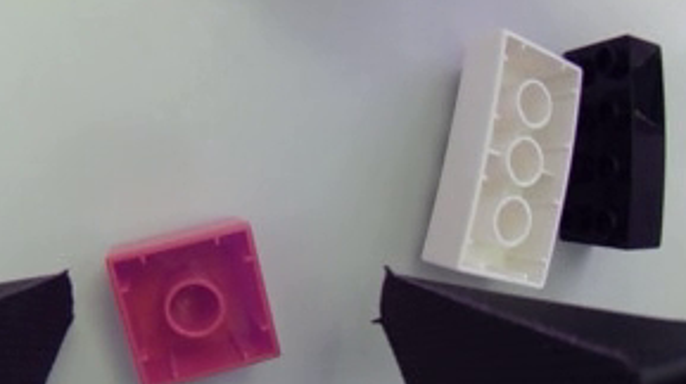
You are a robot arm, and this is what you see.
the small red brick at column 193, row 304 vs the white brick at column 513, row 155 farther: the white brick
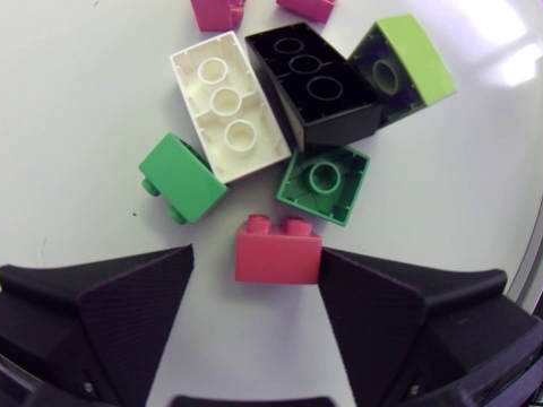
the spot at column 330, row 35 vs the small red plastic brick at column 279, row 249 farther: the spot at column 330, row 35
